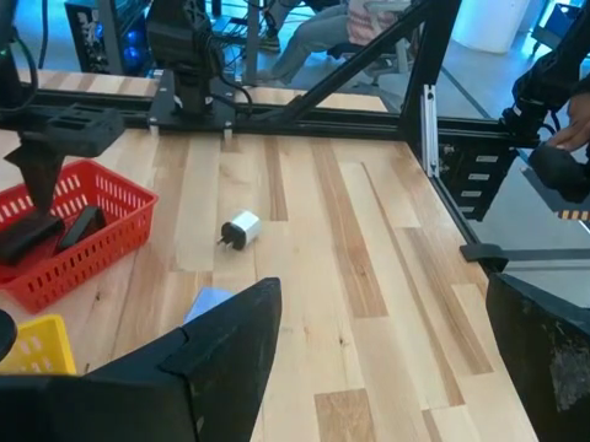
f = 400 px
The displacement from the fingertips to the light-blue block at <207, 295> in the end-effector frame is 14.4 cm to the left, 12.9 cm down and 22.2 cm forward.
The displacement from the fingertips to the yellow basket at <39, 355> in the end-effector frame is 24.3 cm to the left, 13.6 cm down and 14.4 cm forward.
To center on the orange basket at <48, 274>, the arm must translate left.
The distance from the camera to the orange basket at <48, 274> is 33.2 cm.
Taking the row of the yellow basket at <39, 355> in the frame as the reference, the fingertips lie above it.
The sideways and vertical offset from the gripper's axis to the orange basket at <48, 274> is 26.7 cm to the left and 9.7 cm down.
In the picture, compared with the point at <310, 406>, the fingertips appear higher.
